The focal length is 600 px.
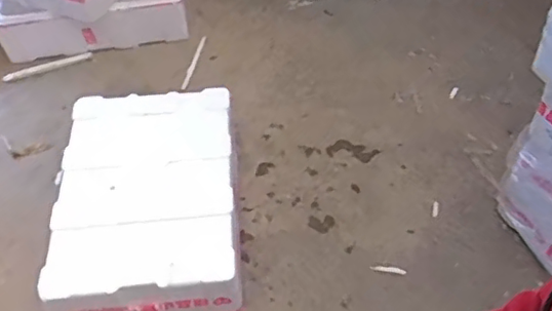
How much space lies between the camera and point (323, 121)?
1890 millimetres

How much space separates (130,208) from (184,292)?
252 millimetres

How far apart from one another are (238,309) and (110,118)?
24.26 inches

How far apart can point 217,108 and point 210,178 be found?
0.769 feet

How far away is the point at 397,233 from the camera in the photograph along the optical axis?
1619 millimetres

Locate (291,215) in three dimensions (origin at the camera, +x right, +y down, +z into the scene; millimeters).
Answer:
(46, 166, 1688)

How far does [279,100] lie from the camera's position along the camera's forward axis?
1886 millimetres

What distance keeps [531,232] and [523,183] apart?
153mm

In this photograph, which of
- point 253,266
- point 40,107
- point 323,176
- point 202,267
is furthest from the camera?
point 40,107

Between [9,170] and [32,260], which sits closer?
[32,260]

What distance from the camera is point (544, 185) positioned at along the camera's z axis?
1384mm

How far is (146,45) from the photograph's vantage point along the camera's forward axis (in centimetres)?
217.3

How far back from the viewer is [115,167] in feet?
5.088

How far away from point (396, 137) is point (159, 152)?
2.474ft

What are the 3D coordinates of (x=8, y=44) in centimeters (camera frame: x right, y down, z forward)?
(-90.7, -37.9, 211.5)

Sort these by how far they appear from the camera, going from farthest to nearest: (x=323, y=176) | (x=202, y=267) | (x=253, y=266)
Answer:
(x=323, y=176) → (x=253, y=266) → (x=202, y=267)

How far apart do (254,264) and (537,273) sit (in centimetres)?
72.0

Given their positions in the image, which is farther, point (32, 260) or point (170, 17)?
point (170, 17)

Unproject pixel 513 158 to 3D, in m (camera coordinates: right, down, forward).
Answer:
(0.597, 0.008, 1.472)

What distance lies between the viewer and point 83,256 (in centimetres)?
139.7

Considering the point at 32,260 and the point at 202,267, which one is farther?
the point at 32,260

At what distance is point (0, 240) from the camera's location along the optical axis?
67.07 inches

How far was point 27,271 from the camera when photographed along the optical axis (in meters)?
1.624
